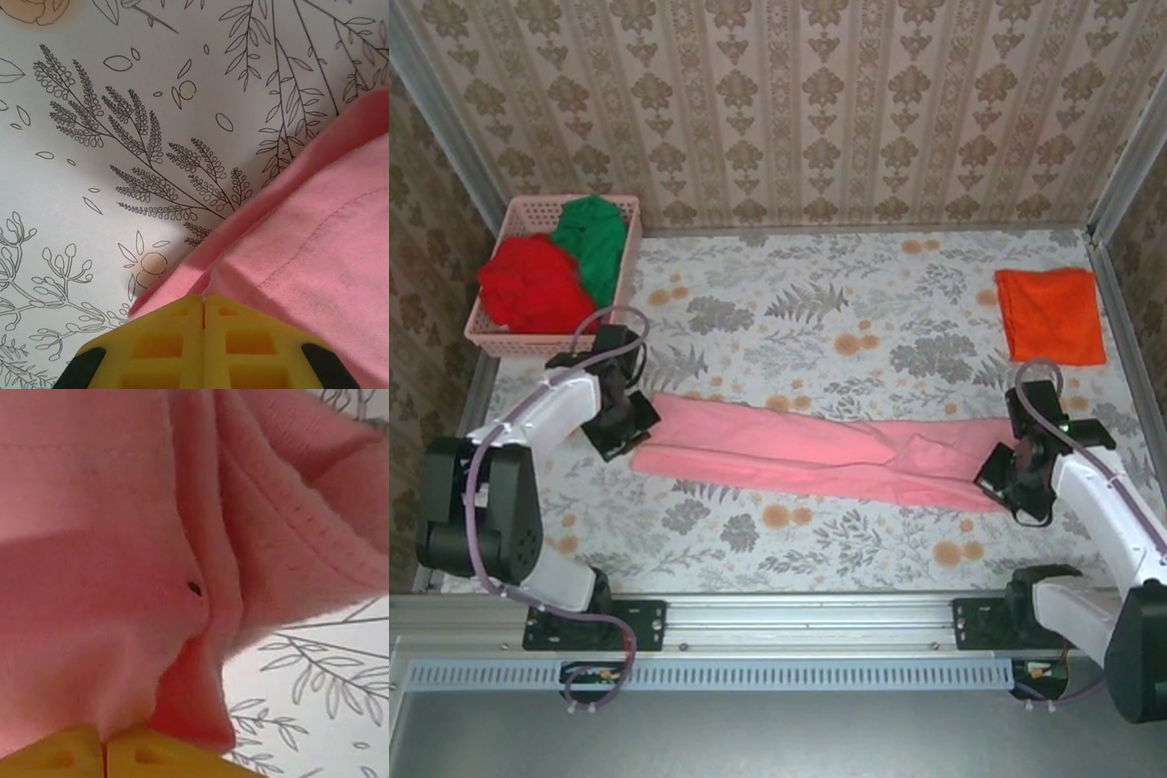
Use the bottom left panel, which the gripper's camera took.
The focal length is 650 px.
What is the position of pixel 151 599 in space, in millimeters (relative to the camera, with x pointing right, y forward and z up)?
(-8, 111, -3)

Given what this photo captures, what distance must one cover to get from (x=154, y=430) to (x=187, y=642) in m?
0.036

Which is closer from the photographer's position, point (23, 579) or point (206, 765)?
point (206, 765)

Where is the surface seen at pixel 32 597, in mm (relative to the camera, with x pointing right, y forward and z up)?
(-29, 115, -3)

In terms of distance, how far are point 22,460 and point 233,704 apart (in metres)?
0.070

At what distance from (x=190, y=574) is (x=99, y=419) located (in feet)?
0.099

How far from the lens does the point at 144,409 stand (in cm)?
10.4

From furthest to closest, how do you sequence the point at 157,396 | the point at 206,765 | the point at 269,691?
the point at 269,691 > the point at 157,396 > the point at 206,765

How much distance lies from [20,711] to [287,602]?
0.170 ft

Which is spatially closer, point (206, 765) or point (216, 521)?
point (206, 765)

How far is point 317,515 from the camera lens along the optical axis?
4.37 inches

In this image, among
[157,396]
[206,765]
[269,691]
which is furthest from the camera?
[269,691]

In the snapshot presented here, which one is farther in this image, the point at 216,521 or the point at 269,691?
the point at 269,691

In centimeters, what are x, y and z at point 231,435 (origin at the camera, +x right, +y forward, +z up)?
(0.6, 10.8, 2.5)

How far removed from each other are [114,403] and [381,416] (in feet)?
0.154

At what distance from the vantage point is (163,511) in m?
0.109

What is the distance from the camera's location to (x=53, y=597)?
0.375 ft

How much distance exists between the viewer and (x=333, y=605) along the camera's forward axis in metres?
0.123

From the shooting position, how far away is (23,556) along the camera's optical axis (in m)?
0.114

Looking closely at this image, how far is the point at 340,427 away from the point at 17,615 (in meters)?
0.066

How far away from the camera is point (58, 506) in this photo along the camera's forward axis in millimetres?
110

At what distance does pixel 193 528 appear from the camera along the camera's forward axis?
0.111m

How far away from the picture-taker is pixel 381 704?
0.143 m
